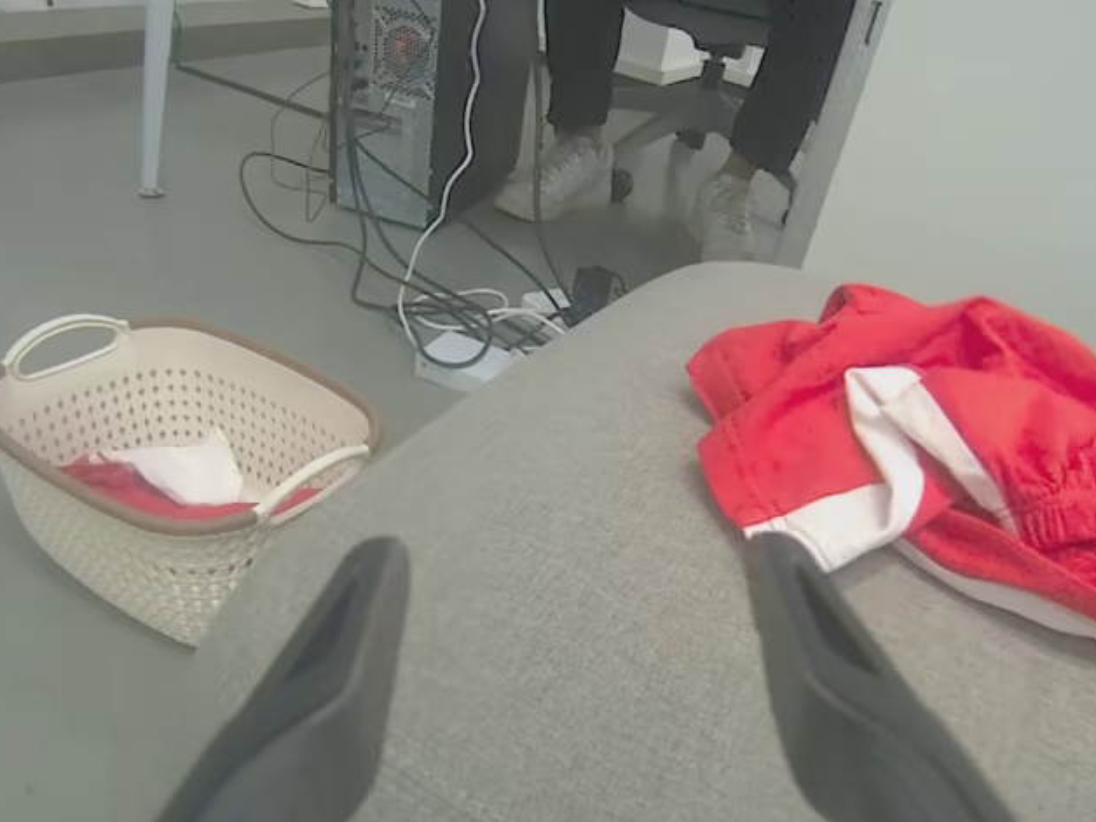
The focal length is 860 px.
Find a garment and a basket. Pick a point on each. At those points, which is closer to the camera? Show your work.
Garment: at (1068, 527), depth ≈ 28.1 cm
Basket: at (177, 384), depth ≈ 85.5 cm
Depths: 28.1 < 85.5
Closer to the camera: garment
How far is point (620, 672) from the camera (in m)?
0.261
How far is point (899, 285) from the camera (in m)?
0.842
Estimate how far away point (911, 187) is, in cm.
79.4
